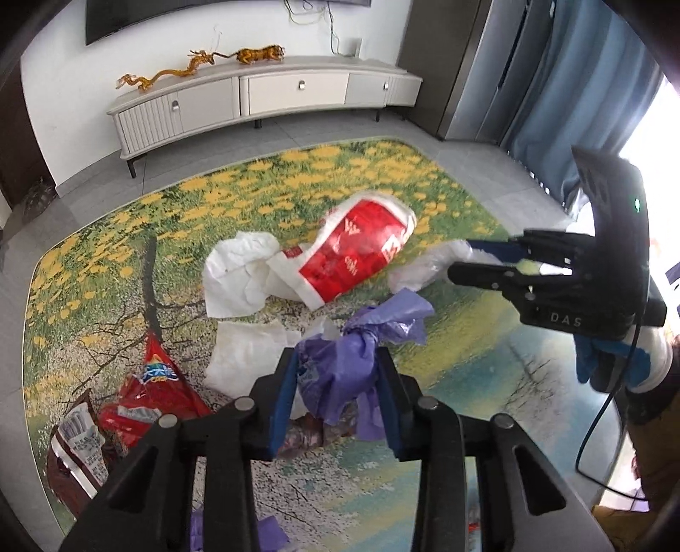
the low TV cabinet seen at [264, 98] camera depth (mm): 1011
the flowered rug seen at [425, 182] camera distance (mm): 306
the crumpled purple plastic bag seen at [340, 374] depth estimate (mm): 103
measured depth of point [134, 316] (mm): 166
direct distance the flowered rug seen at [425, 182]–the red snack wrapper seen at [148, 390] (mm): 351
